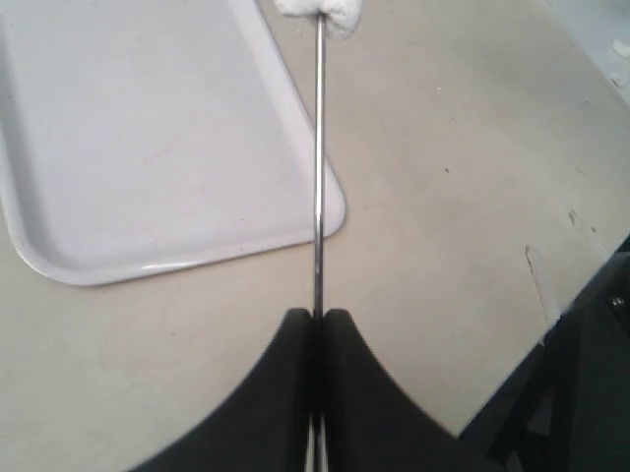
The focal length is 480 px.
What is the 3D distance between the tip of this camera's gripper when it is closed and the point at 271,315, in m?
0.154

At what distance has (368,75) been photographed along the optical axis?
0.432 m

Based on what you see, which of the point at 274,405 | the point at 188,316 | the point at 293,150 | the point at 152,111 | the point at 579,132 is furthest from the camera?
the point at 579,132

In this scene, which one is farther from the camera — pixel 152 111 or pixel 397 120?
pixel 397 120

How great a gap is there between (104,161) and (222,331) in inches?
4.41

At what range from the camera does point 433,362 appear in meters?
0.312

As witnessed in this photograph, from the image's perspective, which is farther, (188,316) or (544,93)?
(544,93)

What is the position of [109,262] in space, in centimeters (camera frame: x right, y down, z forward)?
(-10.0, 2.4, 24.0)

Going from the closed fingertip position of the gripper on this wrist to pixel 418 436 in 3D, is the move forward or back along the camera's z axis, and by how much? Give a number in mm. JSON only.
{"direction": "back", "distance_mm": 52}

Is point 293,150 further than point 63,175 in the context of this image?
Yes

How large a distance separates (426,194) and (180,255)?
0.701 ft

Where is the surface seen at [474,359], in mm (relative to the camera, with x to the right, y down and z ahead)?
(110, 99, 331)

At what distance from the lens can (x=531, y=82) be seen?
60.2cm

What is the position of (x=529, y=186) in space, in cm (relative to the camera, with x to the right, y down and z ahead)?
(21.2, -2.7, 47.9)

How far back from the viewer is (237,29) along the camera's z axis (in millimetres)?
371

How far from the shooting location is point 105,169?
26.2 cm

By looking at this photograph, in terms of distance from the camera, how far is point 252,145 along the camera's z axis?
32.3cm

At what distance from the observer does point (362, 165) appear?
370mm

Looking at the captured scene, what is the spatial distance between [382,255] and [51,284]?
20.1cm

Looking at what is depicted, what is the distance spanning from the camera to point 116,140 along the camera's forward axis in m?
0.274

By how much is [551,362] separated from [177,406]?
30.2cm

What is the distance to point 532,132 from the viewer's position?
0.539 meters

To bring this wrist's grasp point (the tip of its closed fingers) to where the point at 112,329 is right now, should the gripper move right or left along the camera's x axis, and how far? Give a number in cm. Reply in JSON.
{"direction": "left", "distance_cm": 9.4}

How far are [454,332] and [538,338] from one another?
9.0cm

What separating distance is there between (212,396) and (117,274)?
74 millimetres

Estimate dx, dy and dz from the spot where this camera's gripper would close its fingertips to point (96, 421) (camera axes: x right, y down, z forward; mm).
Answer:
(-93, 55, 86)

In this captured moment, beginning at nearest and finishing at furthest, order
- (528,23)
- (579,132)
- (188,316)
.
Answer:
(188,316) < (579,132) < (528,23)
